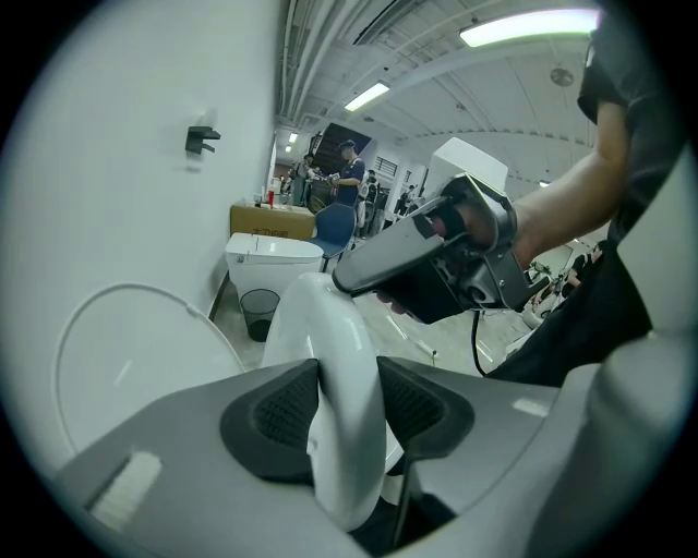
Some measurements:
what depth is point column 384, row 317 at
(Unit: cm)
It's roughly 149 cm from the lens.
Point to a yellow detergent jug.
I can't find the yellow detergent jug in this picture.
